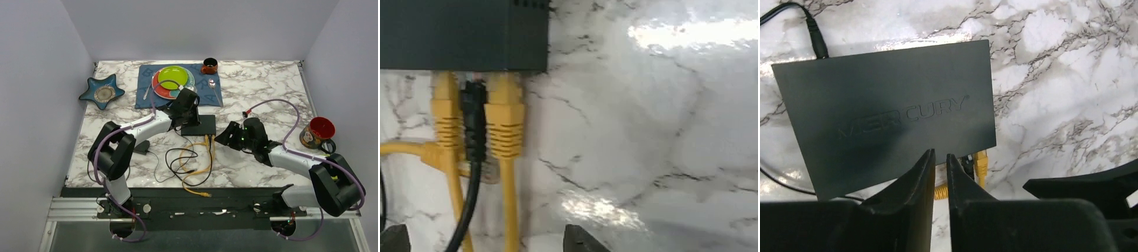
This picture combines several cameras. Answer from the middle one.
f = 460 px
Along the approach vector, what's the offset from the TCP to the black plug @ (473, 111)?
5.9 cm.
